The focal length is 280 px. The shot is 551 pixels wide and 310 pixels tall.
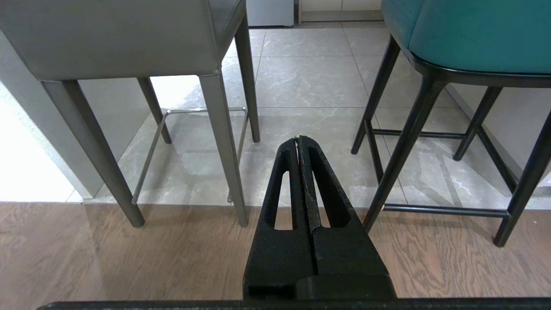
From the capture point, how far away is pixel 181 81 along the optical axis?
1.585 m

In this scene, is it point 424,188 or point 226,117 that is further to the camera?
point 424,188

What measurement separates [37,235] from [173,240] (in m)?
0.445

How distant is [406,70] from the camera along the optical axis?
1583 mm

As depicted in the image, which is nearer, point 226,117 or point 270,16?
point 226,117

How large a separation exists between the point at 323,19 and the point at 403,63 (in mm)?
837

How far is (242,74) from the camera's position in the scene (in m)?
0.929

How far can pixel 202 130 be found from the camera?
1.246 metres

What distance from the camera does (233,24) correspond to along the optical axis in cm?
64.7

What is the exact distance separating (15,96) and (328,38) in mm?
1763

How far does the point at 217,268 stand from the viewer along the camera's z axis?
78.8 centimetres

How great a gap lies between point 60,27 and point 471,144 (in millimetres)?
1325

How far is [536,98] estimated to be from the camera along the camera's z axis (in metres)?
0.830

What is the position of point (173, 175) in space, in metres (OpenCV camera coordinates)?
(-0.387, 0.070, 1.051)

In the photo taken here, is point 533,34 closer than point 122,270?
Yes

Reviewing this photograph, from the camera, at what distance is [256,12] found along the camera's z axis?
208.0 cm

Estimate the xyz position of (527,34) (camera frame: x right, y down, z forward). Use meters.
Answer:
(0.365, -0.178, 0.401)

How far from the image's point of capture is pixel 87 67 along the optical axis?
51.8 cm

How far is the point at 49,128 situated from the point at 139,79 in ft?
1.001

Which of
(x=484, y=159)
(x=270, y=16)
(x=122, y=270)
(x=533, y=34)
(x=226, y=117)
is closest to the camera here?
(x=533, y=34)

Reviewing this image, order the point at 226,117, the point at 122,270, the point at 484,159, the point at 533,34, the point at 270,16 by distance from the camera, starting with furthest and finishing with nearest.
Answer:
1. the point at 270,16
2. the point at 484,159
3. the point at 122,270
4. the point at 226,117
5. the point at 533,34

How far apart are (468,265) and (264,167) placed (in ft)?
2.302

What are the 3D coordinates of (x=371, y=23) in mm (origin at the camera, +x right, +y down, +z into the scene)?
(735, -1023, 2135)
